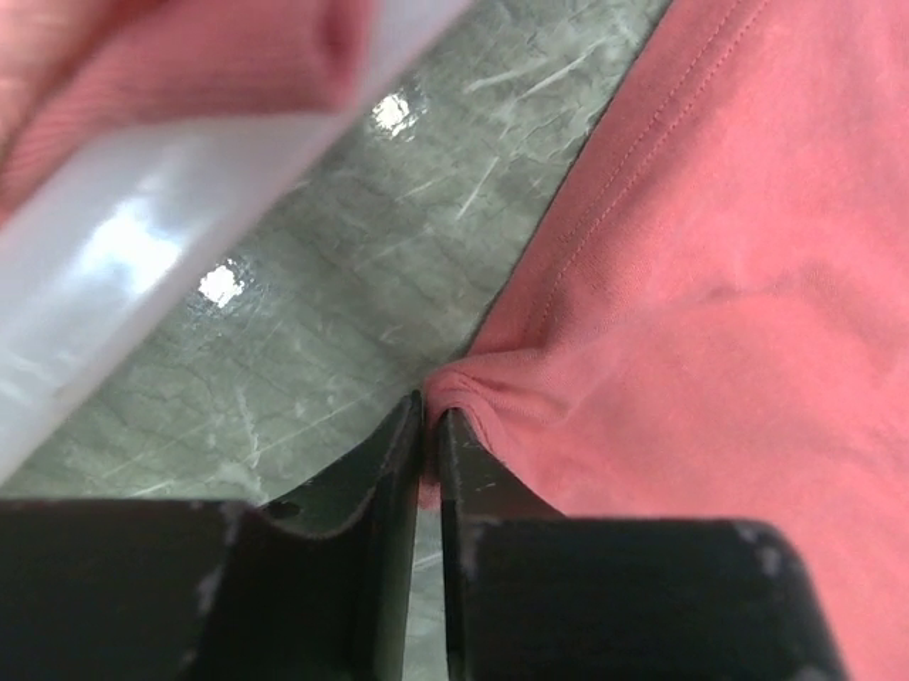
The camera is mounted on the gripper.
Which way is the cloth seen at (x=90, y=67) from the gripper, left or right? Use a full sentence. -> In the photo, the cloth seen at (x=90, y=67) is found to the left of the gripper.
Is the red fabric seen at (x=689, y=348) leftwards compared to the claw? True or false? -> False.
What is the depth gap between the gripper fingertips and the red fabric seen at (x=689, y=348), along the approach direction only? Use a full sentence. -> The forward distance from the fingertips along the approach axis to the red fabric seen at (x=689, y=348) is 4.1 centimetres.
